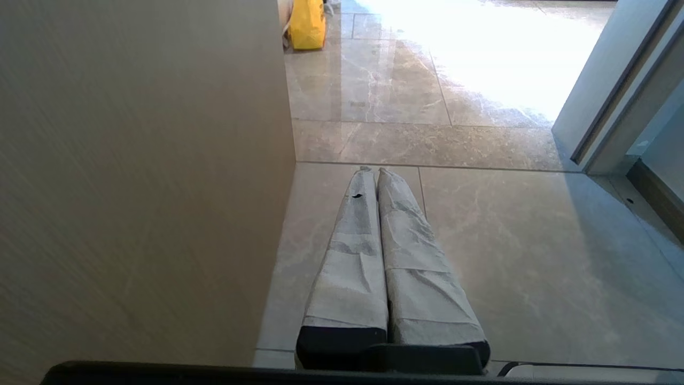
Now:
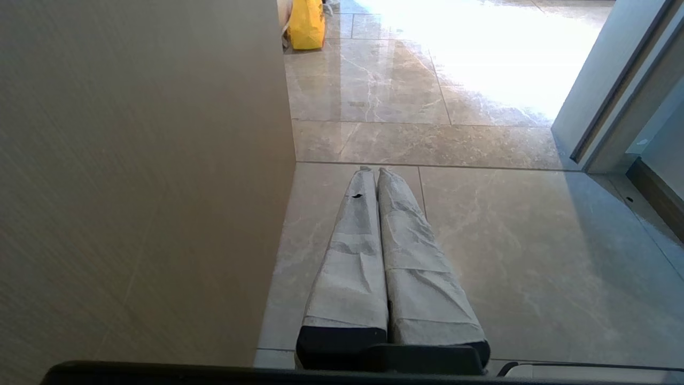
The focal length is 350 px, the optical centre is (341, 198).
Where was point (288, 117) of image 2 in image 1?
[288, 117]
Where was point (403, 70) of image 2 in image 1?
[404, 70]
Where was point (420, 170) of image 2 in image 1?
[420, 170]
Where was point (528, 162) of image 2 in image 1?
[529, 163]
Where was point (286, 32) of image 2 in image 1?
[287, 32]
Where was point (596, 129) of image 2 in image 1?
[596, 130]
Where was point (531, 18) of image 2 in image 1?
[532, 19]
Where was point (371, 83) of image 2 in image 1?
[372, 83]
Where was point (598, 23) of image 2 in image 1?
[599, 24]
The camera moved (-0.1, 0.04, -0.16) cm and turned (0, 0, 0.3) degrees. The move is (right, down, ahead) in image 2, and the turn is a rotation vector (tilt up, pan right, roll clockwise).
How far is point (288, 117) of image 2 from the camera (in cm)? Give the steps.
Same point in image 1: (288, 117)
Lens distortion: small
Without the rotation = (288, 117) rotated by (0, 0, -0.3) degrees = (288, 117)
Parallax in x = 288 − 288 = 0 px, too small to triangulate
Estimated depth ≈ 102.2 cm
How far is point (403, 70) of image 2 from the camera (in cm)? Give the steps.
Same point in image 1: (404, 70)
Lens distortion: small
Without the rotation = (404, 70) rotated by (0, 0, -0.3) degrees = (403, 70)
Parallax in x = 403 − 403 = 0 px, too small to triangulate
Estimated depth ≈ 162.7 cm
